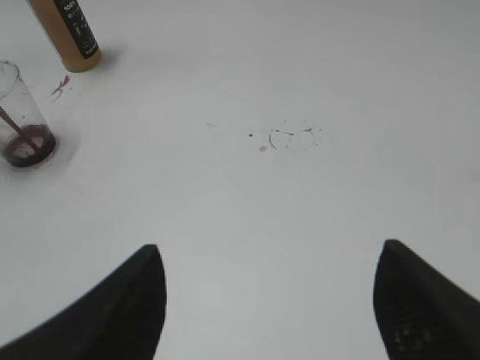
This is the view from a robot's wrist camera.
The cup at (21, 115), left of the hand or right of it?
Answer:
Left, I think.
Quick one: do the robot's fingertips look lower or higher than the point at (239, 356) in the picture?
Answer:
The robot's fingertips are higher in the picture.
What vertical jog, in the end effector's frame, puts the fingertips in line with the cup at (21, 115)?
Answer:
It's 31 millimeters down.
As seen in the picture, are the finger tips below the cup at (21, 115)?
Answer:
Yes.
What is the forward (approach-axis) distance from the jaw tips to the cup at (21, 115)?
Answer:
The cup at (21, 115): 311 millimeters.
